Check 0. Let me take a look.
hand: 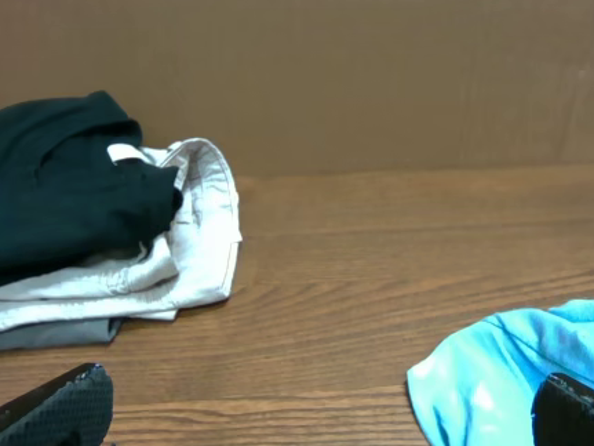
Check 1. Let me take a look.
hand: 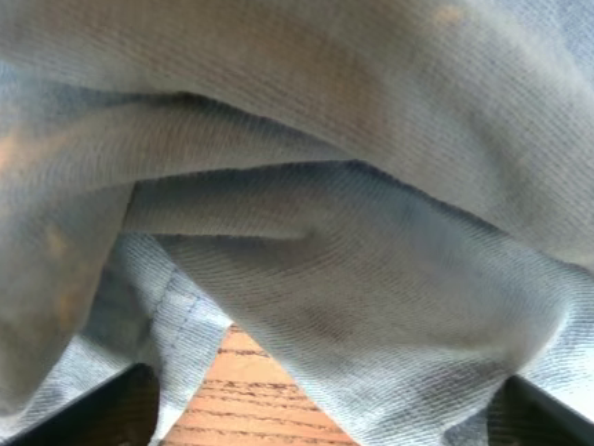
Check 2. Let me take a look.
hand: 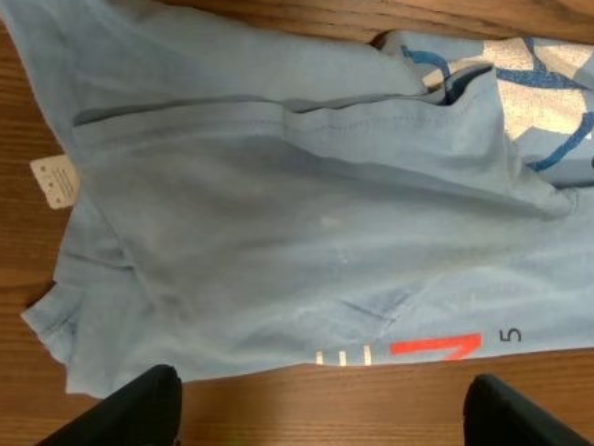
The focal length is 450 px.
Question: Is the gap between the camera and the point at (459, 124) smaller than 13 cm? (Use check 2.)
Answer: nope

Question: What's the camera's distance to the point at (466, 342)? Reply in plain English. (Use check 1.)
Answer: Close to 8.4 cm.

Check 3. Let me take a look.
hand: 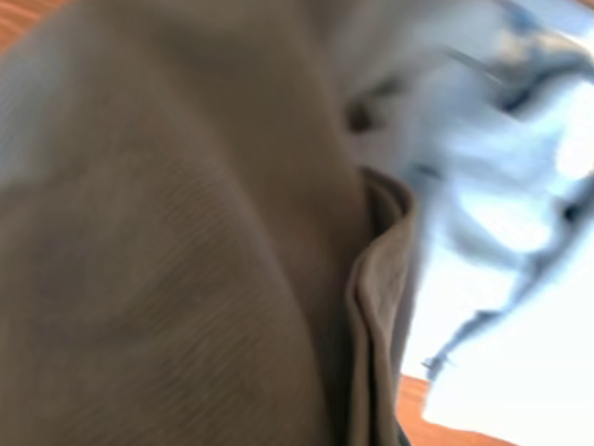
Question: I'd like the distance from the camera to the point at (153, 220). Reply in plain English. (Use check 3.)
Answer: Maybe 7.8 cm.

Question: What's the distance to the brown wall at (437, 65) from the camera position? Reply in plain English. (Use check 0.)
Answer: Approximately 54.0 cm.

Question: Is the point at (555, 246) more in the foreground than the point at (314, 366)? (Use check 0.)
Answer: nope

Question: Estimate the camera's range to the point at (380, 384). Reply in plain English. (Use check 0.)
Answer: Estimated at 29.9 cm.

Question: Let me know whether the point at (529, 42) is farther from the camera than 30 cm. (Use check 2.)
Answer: nope

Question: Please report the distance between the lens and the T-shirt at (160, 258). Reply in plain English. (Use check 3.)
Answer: Depth: 7.4 cm.

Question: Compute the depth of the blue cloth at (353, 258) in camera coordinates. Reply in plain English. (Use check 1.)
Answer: The camera is 7.9 cm from the blue cloth at (353, 258).

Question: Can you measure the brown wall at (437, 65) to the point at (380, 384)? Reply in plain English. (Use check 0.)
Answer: About 40.3 cm, straight-line.

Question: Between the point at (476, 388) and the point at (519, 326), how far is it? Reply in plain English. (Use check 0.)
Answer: Best guess: 5.3 cm.

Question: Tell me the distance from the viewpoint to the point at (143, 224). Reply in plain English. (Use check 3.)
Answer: Somewhere near 7.8 cm.

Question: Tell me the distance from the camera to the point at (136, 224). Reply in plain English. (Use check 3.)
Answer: About 7.8 cm.

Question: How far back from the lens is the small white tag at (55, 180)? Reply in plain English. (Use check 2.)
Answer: Approximately 23.1 cm.

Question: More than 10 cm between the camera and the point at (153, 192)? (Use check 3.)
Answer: nope

